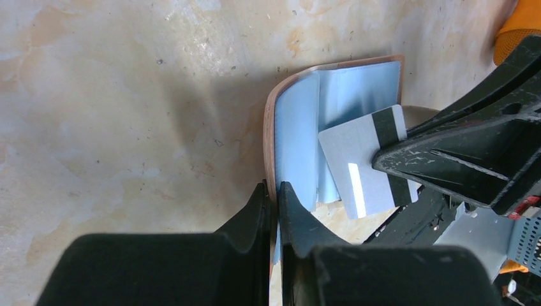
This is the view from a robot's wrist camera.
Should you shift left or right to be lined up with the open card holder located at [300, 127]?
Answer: Right
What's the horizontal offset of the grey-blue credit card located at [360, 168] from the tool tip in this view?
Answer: 5.9 centimetres to the right
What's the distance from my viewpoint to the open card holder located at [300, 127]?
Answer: Approximately 16.4 centimetres
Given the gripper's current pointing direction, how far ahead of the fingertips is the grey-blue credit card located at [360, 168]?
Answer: Approximately 3.2 centimetres
